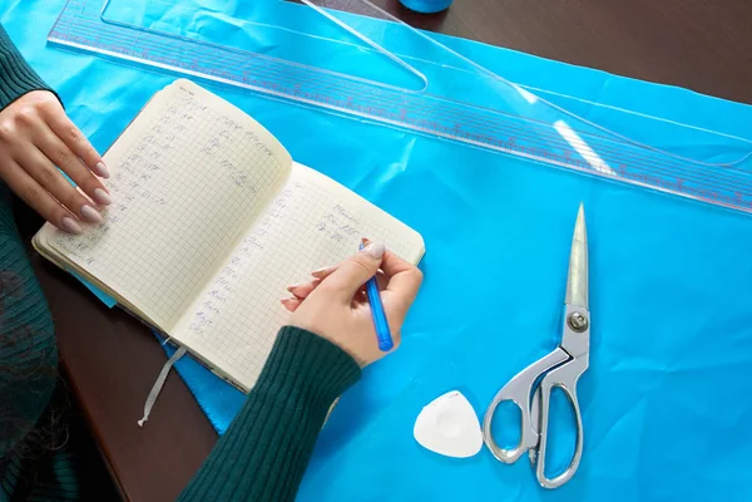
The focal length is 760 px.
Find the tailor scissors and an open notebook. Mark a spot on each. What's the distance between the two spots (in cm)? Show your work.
Tailor scissors: at (550, 374), depth ≈ 70.4 cm
Open notebook: at (214, 230), depth ≈ 70.7 cm
Gap across the image ≈ 34.0 cm
Depth gap = 70.7 − 70.4 = 0.3 cm
Distance = √(gap across the image² + depth gap²) = √(34.0² + 0.3²) = 34.0 cm
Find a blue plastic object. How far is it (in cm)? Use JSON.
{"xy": [379, 315], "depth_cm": 64.5}
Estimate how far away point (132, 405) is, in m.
0.667
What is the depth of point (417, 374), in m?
0.713
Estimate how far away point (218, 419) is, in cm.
67.1
